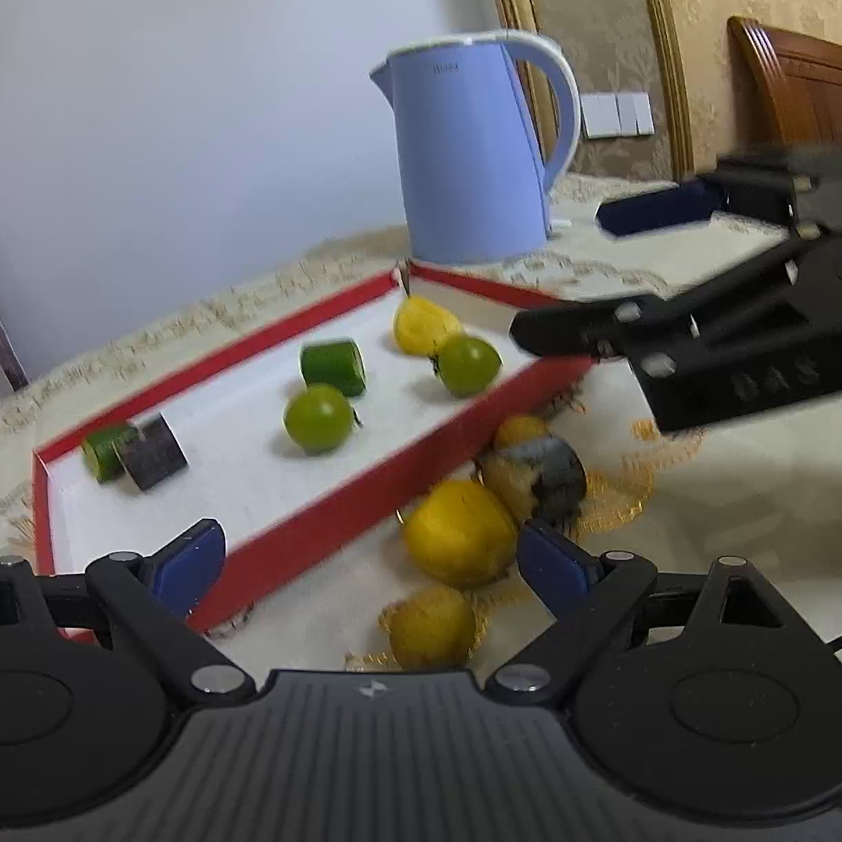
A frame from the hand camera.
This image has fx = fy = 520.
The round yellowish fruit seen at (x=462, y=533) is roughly 0.042 meters across.
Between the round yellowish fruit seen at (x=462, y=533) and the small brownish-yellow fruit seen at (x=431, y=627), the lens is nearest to the small brownish-yellow fruit.
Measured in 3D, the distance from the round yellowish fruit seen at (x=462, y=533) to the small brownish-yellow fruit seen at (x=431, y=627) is 0.042 meters.
